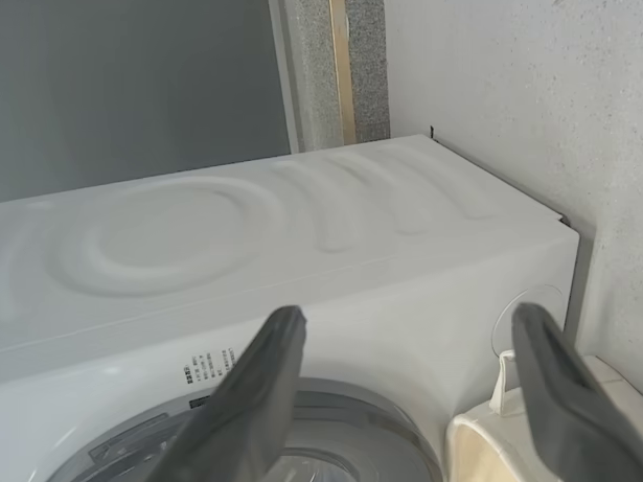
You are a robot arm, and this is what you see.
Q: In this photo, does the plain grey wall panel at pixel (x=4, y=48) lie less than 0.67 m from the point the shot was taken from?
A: Nope.
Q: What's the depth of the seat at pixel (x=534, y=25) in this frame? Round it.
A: I can't tell, because I don't see any seat.
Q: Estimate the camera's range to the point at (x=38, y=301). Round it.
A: Somewhere near 0.52 m.
